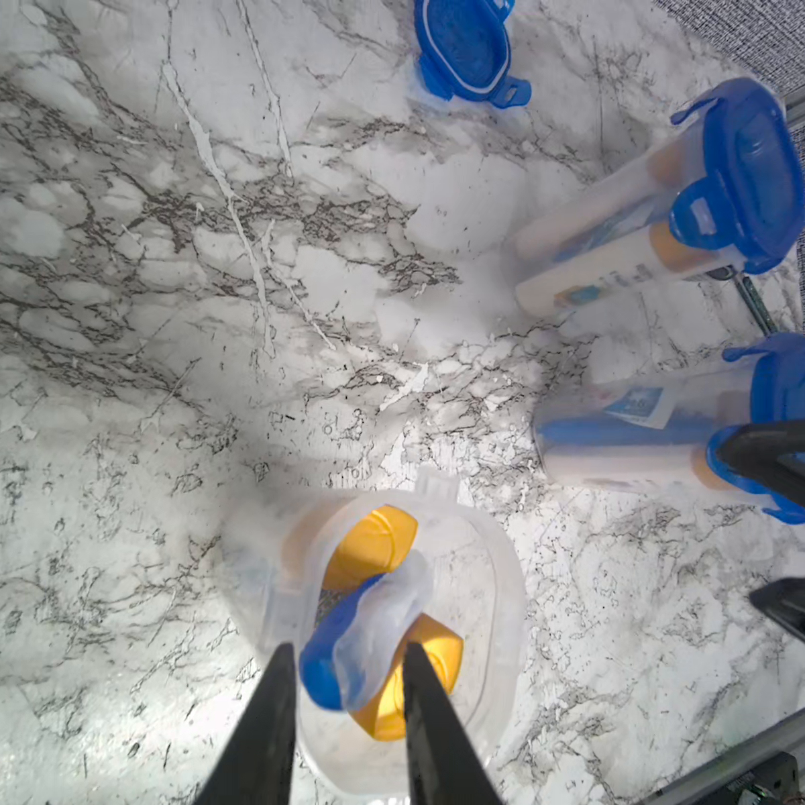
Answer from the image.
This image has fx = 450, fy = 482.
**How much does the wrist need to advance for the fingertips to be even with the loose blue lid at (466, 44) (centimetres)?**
34.1 cm.

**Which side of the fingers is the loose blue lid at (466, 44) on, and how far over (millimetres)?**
92 mm right.

